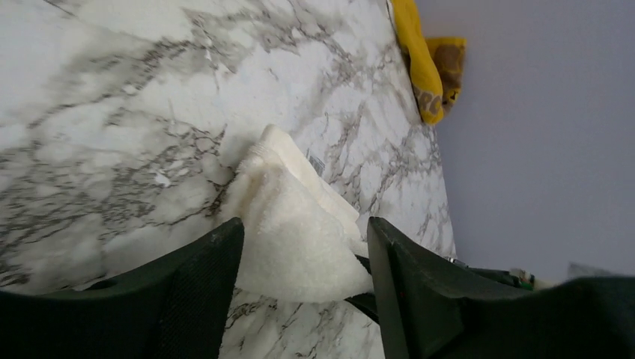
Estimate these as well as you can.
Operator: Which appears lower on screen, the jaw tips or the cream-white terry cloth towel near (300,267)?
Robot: The cream-white terry cloth towel near (300,267).
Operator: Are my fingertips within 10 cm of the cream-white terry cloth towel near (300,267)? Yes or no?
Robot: Yes.
